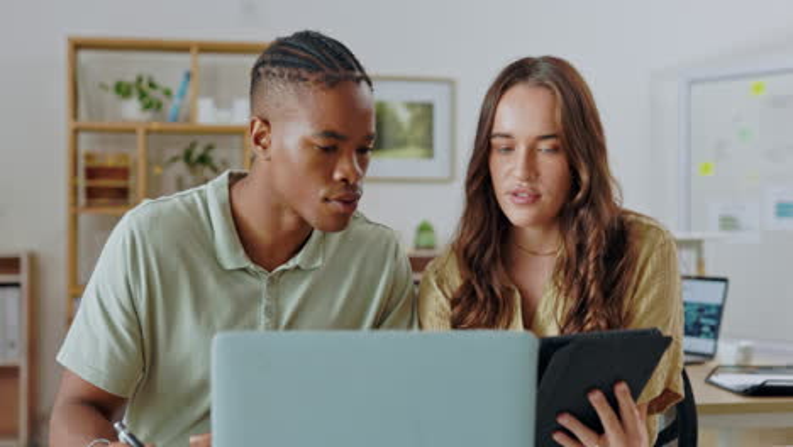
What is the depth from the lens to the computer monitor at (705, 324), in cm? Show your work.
Edges: (705, 276), (705, 361)
Physical size across the line of sight ≈ 25.6 cm
Size in pixels = 361 − 276 = 85 px
Focal length ≈ 930 px
Depth = focal length × physical size / size in pixels = 930 × 25.6 / 85 = 280.1 cm
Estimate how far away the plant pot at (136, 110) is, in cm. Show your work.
Edges: (120, 112), (152, 112)
Physical size across the line of sight ≈ 14.1 cm
Size in pixels = 152 − 120 = 32 px
Depth = focal length × physical size / size in pixels = 930 × 14.1 / 32 = 409.8 cm
